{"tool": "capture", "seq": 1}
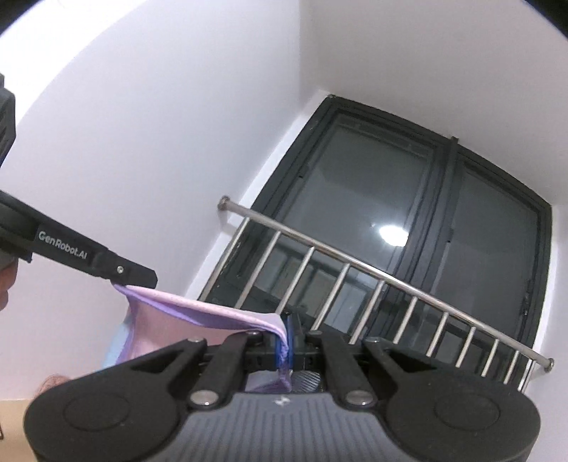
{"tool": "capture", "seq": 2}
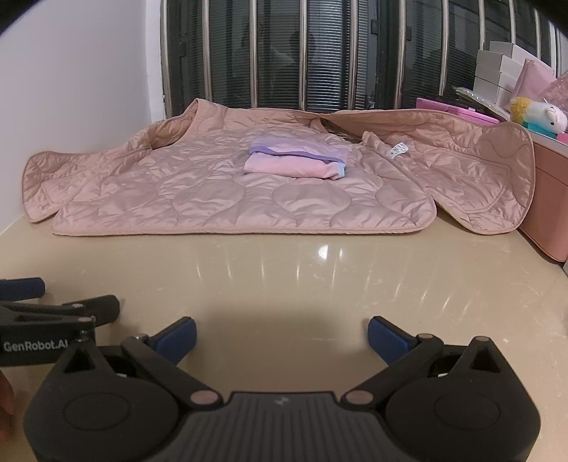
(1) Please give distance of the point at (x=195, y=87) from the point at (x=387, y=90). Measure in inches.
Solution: 22.3 in
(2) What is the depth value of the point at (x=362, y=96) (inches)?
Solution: 25.5 in
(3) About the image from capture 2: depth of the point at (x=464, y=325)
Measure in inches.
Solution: 6.1 in
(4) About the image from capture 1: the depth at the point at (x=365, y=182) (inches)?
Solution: 42.7 in
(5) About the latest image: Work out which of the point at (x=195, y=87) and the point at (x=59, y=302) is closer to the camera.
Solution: the point at (x=59, y=302)
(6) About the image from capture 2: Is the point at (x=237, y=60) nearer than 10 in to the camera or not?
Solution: no
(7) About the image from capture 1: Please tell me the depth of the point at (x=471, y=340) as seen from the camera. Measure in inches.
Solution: 29.1 in
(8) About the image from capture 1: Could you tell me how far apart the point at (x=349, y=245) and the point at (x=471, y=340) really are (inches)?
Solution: 23.7 in
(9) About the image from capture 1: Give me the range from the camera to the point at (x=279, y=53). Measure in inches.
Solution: 31.9 in
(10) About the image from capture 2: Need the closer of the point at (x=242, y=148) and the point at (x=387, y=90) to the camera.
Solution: the point at (x=242, y=148)
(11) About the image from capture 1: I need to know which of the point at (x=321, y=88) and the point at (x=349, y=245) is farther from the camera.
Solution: the point at (x=321, y=88)
